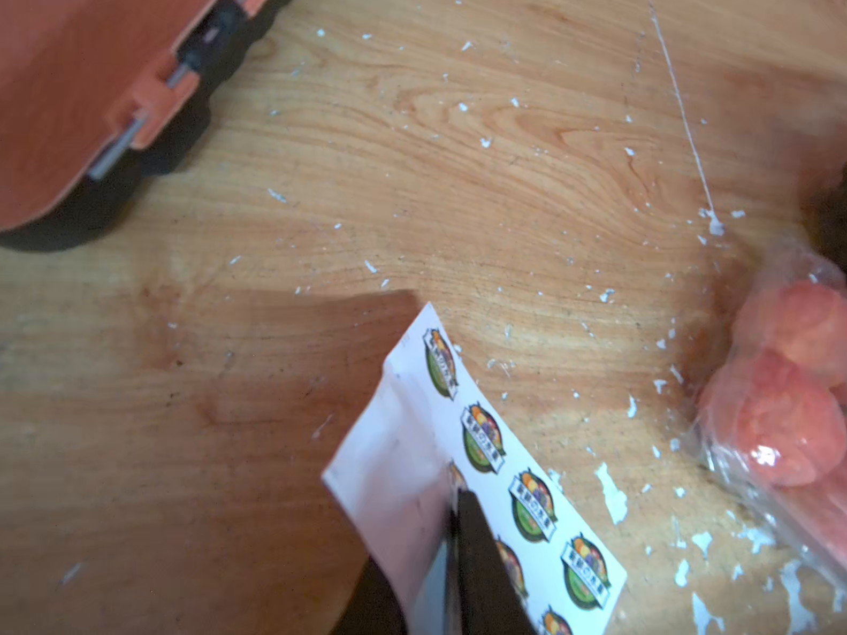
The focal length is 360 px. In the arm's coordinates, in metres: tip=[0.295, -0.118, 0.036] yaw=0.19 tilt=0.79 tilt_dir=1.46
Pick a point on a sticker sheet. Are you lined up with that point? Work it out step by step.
Sticker sheet: pixel (397, 514)
Going straight down, the gripper lands at: (430, 510)
Gap right in the image: about -0.013 m
Gap up in the image: about 0.005 m
Image right, in the arm's axes = (cos(yaw), sin(yaw)) = (cos(0.19), sin(0.19)) = (0.982, 0.189)
Image up, in the arm's axes = (-sin(yaw), cos(yaw)) = (-0.189, 0.982)
Move = gap right * image right + gap up * image up = -0.013 * (0.982, 0.189) + 0.005 * (-0.189, 0.982) = (-0.014, 0.002) m
Goal = tip + move = (0.295, -0.118) + (-0.014, 0.002) = (0.281, -0.116) m
Distance to move = sqrt((-0.014)^2 + 0.002^2) = 0.014 m
Lined up (within 0.02 m)? 0.014 < 0.02, so yes
